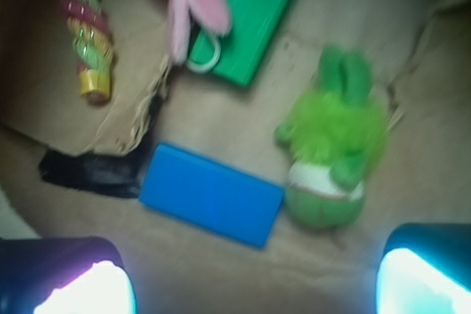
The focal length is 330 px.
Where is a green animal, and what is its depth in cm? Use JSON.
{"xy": [333, 130], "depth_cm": 13.3}
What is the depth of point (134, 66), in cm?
16.3
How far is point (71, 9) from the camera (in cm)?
15.0
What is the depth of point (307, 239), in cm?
16.5
